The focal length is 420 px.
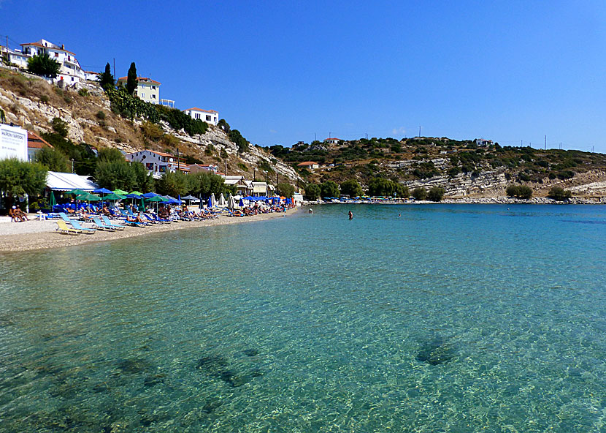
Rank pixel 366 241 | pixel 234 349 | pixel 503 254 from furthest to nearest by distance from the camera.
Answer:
pixel 366 241 > pixel 503 254 > pixel 234 349

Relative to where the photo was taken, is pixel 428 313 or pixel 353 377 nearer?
pixel 353 377

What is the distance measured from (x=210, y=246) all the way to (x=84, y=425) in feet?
52.5

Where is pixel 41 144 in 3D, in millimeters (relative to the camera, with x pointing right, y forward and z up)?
(-24993, 40188, 6886)

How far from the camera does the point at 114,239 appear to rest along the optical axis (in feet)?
71.3

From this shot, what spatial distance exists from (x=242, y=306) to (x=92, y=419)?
17.1 feet

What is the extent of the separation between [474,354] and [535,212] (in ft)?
245

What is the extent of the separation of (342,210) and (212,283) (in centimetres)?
5721

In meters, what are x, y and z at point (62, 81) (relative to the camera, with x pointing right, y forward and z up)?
(-39.37, 68.69, 22.05)

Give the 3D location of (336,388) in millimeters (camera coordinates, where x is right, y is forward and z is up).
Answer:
(499, 6164, -2515)

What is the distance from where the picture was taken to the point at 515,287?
1287cm

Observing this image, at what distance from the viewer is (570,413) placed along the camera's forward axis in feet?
18.3

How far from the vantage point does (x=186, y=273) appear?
14.0 metres

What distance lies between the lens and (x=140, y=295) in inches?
426

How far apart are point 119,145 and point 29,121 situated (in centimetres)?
1261

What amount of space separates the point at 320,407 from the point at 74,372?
148 inches

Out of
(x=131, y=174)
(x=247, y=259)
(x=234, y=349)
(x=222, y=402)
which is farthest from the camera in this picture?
(x=131, y=174)

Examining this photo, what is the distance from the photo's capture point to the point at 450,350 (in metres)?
7.66

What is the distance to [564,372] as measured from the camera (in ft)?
22.2

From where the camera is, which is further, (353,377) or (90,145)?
(90,145)

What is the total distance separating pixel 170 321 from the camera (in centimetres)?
886

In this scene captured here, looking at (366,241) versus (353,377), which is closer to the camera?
(353,377)

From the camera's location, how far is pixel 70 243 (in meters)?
19.4
